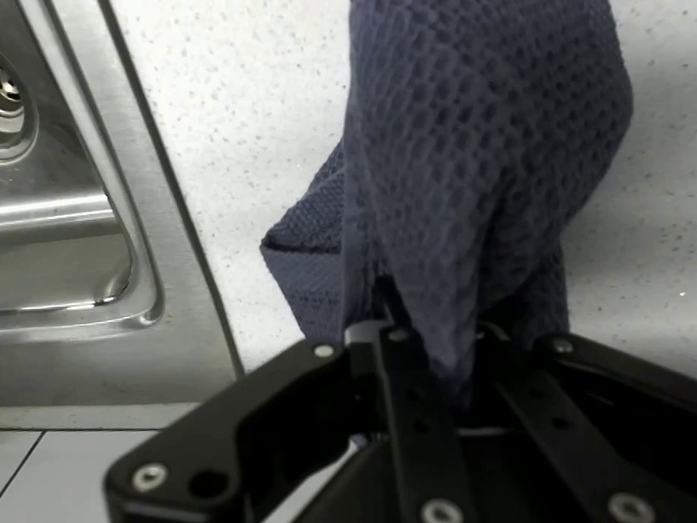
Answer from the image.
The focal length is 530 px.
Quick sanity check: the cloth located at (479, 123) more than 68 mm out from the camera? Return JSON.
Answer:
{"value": true}
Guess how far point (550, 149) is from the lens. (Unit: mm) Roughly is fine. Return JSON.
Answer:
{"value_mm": 126}
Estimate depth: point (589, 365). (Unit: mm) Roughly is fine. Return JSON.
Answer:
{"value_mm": 114}
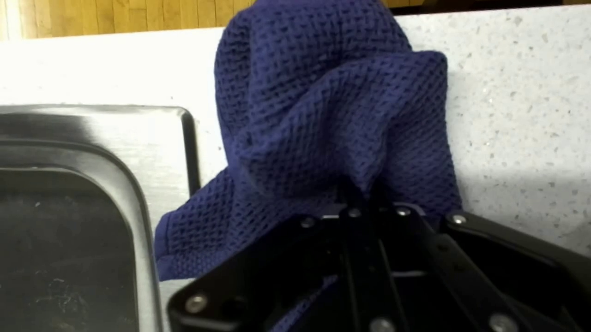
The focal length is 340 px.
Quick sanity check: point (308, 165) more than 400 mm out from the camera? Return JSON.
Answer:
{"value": false}
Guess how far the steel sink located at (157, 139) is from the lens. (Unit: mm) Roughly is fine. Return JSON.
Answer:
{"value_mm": 193}
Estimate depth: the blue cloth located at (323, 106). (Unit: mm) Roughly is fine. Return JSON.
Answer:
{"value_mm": 138}
